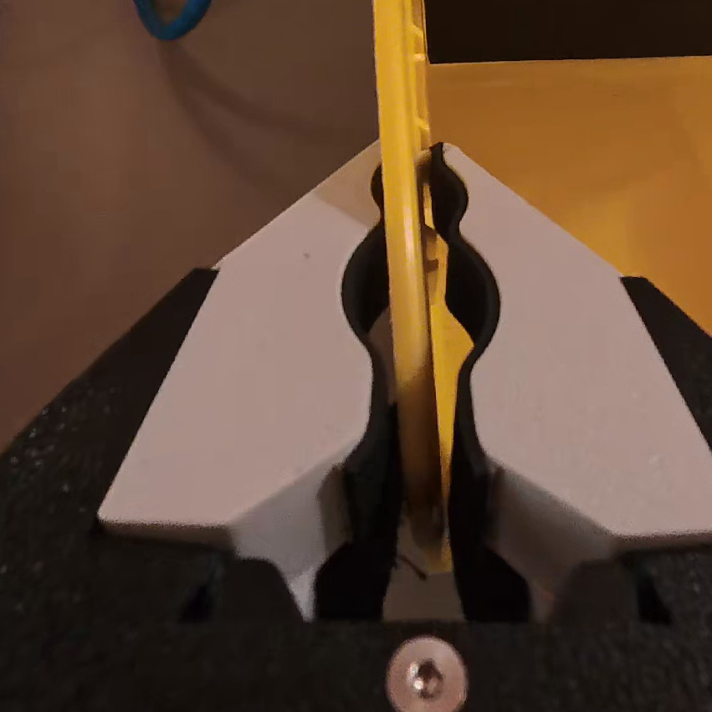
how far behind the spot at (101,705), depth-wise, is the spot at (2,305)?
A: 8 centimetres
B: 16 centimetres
B
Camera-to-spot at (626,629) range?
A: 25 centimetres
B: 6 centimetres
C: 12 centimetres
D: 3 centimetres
B
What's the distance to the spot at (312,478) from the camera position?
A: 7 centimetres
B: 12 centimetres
A
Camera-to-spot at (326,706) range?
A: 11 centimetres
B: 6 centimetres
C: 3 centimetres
B
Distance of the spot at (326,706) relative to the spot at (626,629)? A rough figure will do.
2 centimetres.
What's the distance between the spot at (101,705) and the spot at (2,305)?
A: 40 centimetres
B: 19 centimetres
B
